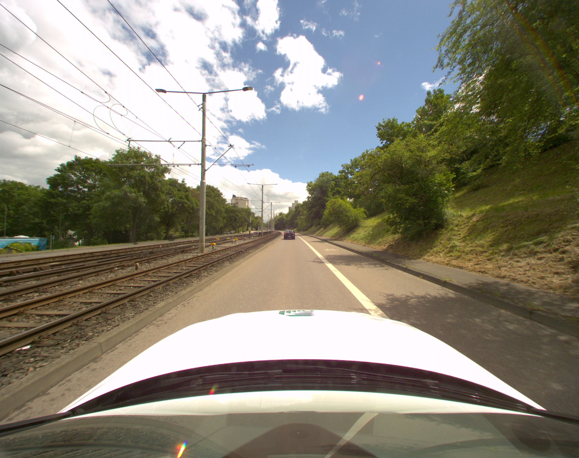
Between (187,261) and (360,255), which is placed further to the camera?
(360,255)

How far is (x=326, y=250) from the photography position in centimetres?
1585

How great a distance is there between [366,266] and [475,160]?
16.1 feet

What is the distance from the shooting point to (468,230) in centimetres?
920

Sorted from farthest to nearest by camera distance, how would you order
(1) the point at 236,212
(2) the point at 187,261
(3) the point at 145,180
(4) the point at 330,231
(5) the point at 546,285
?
(1) the point at 236,212 > (4) the point at 330,231 > (3) the point at 145,180 > (2) the point at 187,261 > (5) the point at 546,285

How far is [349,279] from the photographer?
6.63m

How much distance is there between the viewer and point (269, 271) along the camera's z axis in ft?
25.8

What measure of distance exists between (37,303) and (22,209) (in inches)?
2832

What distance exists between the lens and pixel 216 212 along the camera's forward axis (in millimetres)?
48020

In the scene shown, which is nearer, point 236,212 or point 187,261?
point 187,261

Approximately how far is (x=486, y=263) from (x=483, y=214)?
4050mm

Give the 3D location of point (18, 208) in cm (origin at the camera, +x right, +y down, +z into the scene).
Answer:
(-6196, -431, 4886)

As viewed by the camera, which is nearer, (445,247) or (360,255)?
(445,247)

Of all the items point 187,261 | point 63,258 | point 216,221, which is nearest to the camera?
point 187,261

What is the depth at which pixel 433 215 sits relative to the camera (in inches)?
449

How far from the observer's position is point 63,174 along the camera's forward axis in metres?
28.2

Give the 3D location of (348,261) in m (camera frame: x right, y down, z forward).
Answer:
(2.54, 1.57, 10.09)

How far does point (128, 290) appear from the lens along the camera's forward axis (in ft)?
18.3

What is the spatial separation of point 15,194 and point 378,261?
3054 inches

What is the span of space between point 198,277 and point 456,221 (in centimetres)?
1149

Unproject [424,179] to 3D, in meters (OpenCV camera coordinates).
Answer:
(7.08, -2.58, 11.71)

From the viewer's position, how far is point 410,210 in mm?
11897

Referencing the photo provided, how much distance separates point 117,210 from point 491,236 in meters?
27.7
